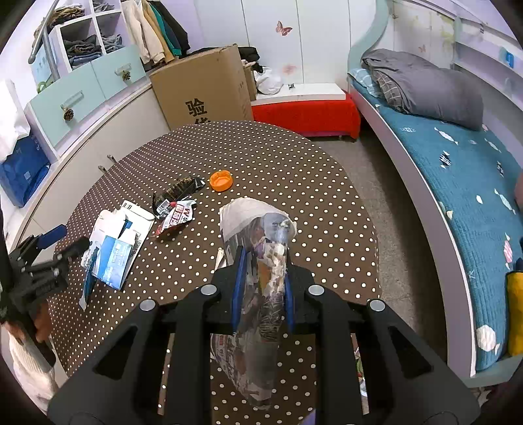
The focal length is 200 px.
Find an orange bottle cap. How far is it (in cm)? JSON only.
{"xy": [221, 180], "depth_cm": 25.3}
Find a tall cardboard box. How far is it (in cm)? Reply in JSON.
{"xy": [206, 88], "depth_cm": 86.2}
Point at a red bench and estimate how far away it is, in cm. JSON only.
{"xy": [307, 114], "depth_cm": 127.7}
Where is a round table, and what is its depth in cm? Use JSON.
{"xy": [281, 154], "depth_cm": 28.6}
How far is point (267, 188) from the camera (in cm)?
24.5
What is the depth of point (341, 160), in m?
1.295
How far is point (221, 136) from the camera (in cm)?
35.4
